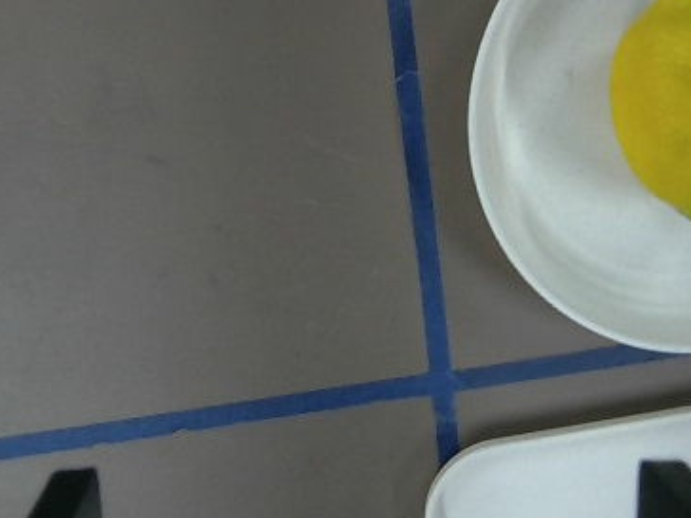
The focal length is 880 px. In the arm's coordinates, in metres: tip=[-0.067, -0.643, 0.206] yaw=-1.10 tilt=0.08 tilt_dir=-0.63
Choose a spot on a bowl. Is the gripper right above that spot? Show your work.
Bowl: pixel (650, 279)
Going straight down, the gripper lands at: (293, 263)
Error right in the picture ~ 0.155 m
Error up in the picture ~ -0.011 m
Picture right, in the arm's axes = (cos(yaw), sin(yaw)) = (cos(-1.10), sin(-1.10)) = (0.454, -0.891)
Picture up, in the arm's axes = (-sin(yaw), cos(yaw)) = (0.891, 0.454)
Move = error right * picture right + error up * picture up = 0.155 * (0.454, -0.891) + (-0.011) * (0.891, 0.454) = (0.061, -0.143) m
New position = tip + move = (-0.067, -0.643) + (0.061, -0.143) = (-0.006, -0.786) m
Distance to move = sqrt(0.061**2 + (-0.143)**2) = 0.155 m
Lined up (within 0.02 m)? 0.155 >= 0.02, so no
